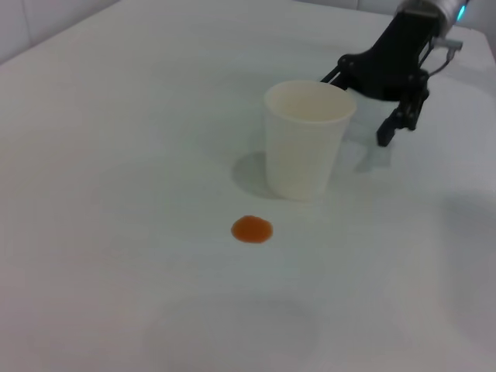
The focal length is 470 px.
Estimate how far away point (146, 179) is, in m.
0.402
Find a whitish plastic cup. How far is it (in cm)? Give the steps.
Location: (305, 145)
Edge pixels: (310, 80), (310, 200)
Apparent size = 200 − 80 = 120 px
Real size ≈ 10.1 cm
Distance from the camera = focal length × real size ÷ apparent size = 470 × 10.1 ÷ 120 = 39.6 cm
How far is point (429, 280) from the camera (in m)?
0.337
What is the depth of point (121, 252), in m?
0.333
